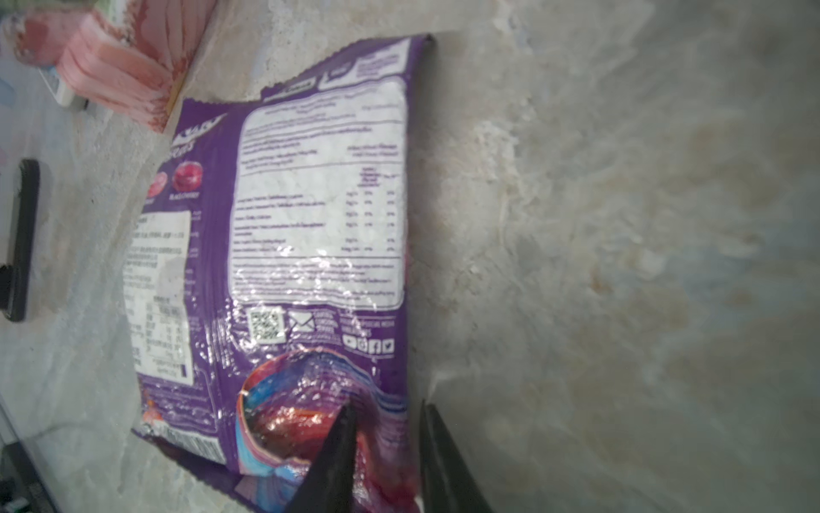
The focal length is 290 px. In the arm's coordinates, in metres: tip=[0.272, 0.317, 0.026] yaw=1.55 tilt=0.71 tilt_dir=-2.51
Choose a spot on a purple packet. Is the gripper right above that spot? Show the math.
Purple packet: at (266, 305)
Going straight down, the gripper lands at: (385, 421)
Error right in the picture ≈ -0.030 m
Error up in the picture ≈ 0.035 m
Picture right, in the arm's axes = (cos(yaw), sin(yaw)) = (cos(1.55), sin(1.55)) = (0.021, 1.000)
Picture up, in the arm's axes = (-sin(yaw), cos(yaw)) = (-1.000, 0.021)
Move = error right × picture right + error up × picture up = -0.030 × (0.021, 1.000) + 0.035 × (-1.000, 0.021) = (-0.036, -0.029) m
Target = tip + move = (0.272, 0.317) + (-0.036, -0.029) = (0.236, 0.288) m
Distance to move = √((-0.036)² + (-0.029)²) = 0.046 m
Lined up (within 0.02 m)? 0.046 ≥ 0.02, so no
